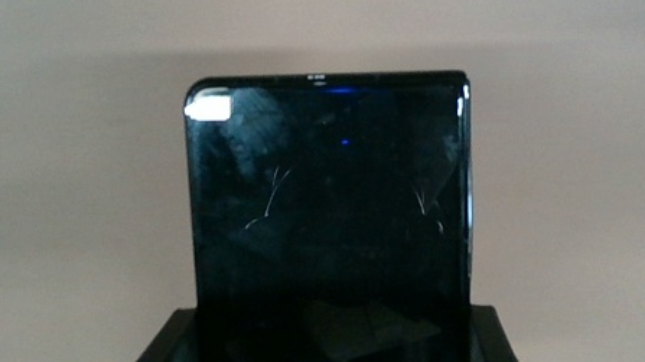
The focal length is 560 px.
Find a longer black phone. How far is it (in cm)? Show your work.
Position in the image: (332, 182)
Edge pixels: (194, 269), (468, 262)
Apparent span = √((468 - 194)² + (269 - 262)²) = 274 px
Real span ≈ 7.0 cm
Distance = focal length · real span / apparent span = 560 · 7.0 / 274 = 14.3 cm
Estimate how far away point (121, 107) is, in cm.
23.7
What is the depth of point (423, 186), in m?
0.14
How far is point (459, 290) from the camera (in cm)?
14.2
